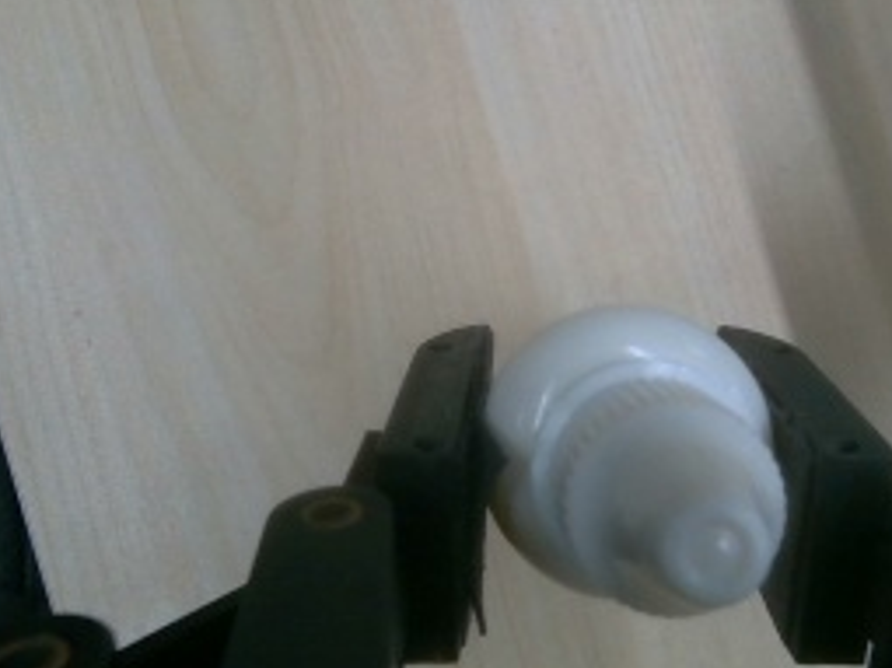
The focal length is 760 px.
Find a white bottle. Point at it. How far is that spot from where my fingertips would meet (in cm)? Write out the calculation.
Where the fingertips would meet: pixel (589, 394), depth ≈ 11.2 cm
White bottle: pixel (631, 456), depth ≈ 6.9 cm
Forward = object depth − fingertip depth = 6.9 − 11.2 = -4.3 cm
Right of the fingertips ≈ 0.0 cm
Down from the fingertips ≈ 0.3 cm
Distance = √(forward² + right² + down²) = √((-4.3)² + 0.0² + 0.3²) = 4.3 cm
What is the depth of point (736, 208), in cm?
15.9
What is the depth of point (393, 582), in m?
0.062
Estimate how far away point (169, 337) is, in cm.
15.2
